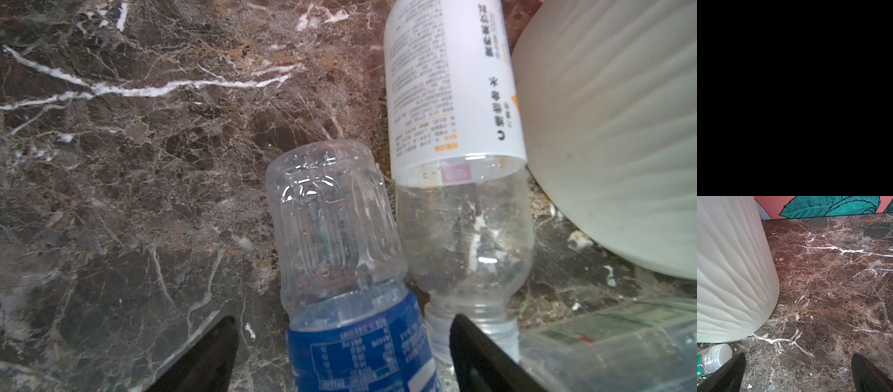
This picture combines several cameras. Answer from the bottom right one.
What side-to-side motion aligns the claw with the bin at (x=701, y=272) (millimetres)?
left 74 millimetres

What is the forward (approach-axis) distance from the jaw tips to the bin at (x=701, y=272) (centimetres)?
2.5 centimetres

